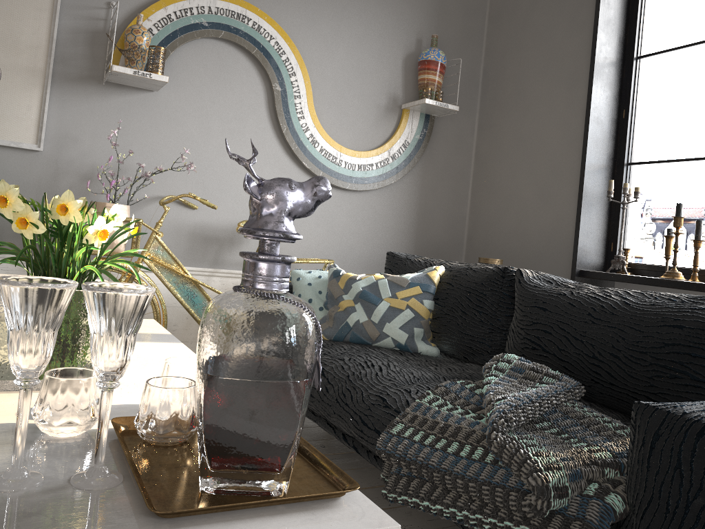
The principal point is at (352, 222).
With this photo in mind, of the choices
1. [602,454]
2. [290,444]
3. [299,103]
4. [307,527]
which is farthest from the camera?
[299,103]

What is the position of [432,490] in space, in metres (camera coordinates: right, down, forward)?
(0.18, 0.61, 1.38)

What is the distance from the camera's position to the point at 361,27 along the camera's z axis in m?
3.71

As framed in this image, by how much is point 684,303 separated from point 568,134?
1.93m

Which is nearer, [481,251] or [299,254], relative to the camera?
[299,254]

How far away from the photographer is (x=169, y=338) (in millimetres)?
1625

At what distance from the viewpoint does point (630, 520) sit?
1.09 m

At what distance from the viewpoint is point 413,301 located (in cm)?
240

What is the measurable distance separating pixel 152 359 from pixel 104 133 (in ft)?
6.56

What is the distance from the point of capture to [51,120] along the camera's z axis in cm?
291

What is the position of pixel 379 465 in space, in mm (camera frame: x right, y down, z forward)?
(76, 682, 1708)

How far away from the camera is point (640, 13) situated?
132 inches

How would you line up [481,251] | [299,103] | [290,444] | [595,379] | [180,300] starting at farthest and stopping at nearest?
[481,251]
[299,103]
[180,300]
[595,379]
[290,444]

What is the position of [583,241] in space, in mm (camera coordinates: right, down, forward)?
(1239, 100, 3268)

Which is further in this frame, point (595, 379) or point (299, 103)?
point (299, 103)

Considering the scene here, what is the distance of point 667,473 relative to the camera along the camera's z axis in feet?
3.35

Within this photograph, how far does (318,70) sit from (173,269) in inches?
56.6

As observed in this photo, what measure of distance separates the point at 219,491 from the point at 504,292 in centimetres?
173

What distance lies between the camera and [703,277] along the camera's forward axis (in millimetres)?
2879

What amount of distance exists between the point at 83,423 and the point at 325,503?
359 mm

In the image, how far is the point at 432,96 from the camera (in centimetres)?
377

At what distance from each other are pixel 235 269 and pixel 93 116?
42.0 inches

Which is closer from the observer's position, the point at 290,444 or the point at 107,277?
the point at 290,444
